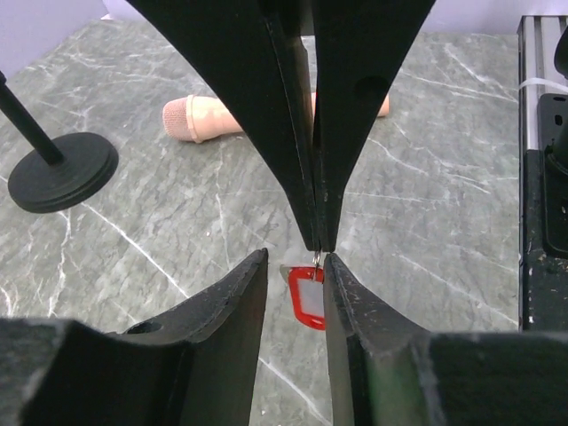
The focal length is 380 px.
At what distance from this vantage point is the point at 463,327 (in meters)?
0.25

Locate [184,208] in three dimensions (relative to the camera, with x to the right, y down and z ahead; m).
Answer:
(-0.093, -0.005, 0.368)

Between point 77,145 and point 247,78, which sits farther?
point 77,145

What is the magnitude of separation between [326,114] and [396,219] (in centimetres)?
24.3

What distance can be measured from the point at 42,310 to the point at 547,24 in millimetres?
645

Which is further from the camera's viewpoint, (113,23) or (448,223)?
(113,23)

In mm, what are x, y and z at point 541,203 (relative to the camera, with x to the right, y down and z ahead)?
(211, -8, 298)

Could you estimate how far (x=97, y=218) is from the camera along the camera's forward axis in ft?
1.24

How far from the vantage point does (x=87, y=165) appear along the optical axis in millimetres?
407

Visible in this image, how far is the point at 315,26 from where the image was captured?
0.233 ft

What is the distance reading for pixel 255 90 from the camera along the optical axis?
86mm

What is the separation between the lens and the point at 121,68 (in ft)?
1.87

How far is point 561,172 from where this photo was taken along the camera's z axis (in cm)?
30.2

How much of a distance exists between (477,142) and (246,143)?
234 millimetres

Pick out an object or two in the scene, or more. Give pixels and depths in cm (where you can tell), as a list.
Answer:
- pink microphone (201, 115): 39.5 cm
- red tag (308, 297)

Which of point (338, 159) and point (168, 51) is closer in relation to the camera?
point (338, 159)

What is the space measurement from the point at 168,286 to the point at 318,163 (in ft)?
0.79

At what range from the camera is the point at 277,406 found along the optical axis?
0.792ft
